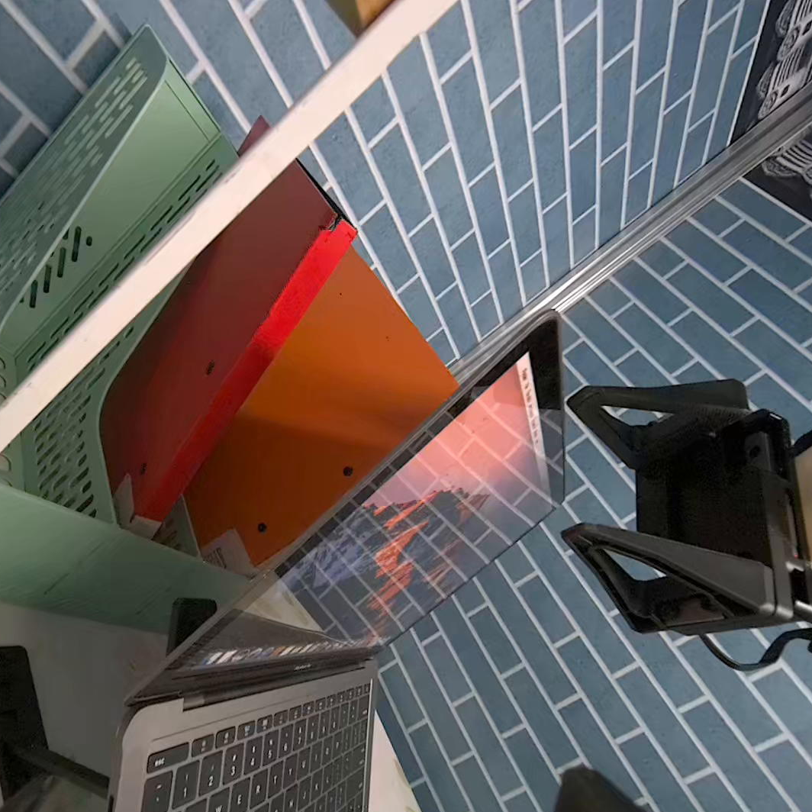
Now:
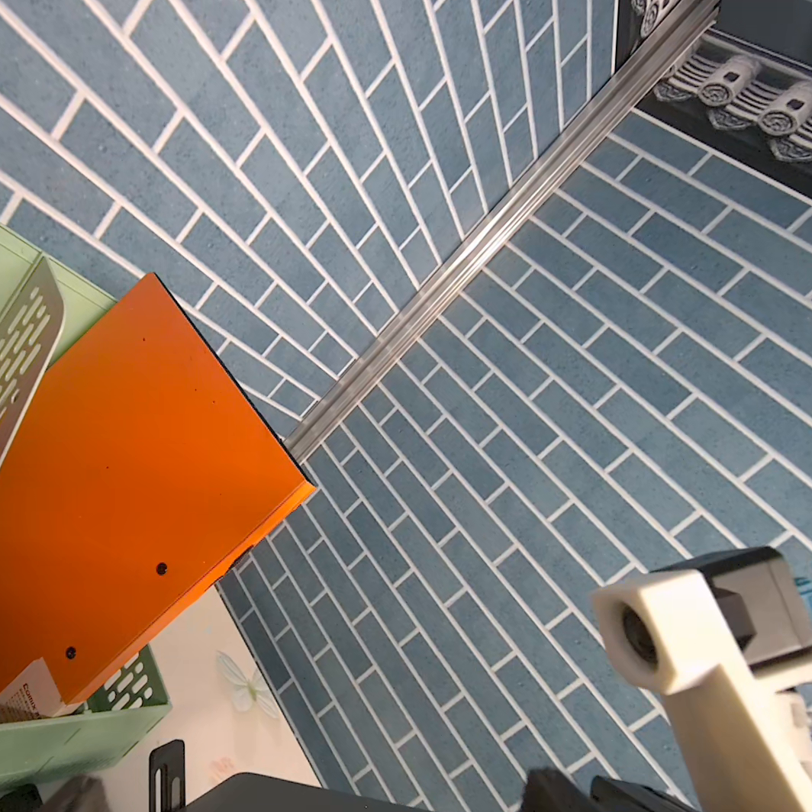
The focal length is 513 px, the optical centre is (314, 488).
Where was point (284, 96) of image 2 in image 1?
[473, 120]
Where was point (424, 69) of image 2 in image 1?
[582, 116]
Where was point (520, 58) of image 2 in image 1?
[657, 119]
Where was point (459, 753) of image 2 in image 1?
[513, 718]
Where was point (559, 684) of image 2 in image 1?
[615, 666]
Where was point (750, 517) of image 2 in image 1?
hidden
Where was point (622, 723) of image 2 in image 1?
[671, 707]
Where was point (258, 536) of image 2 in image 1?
hidden
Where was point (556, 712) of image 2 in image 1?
[610, 691]
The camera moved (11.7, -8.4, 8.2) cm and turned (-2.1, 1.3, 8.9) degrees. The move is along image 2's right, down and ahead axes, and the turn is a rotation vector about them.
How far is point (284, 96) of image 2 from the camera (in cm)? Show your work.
Match in image 1: (473, 120)
Lens distortion: small, but non-square pixels can throw off triangulation
Depth ~ 42.7 cm
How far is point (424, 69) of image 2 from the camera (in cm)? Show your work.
Match in image 1: (582, 116)
Lens distortion: small, but non-square pixels can throw off triangulation
Depth ~ 48.2 cm
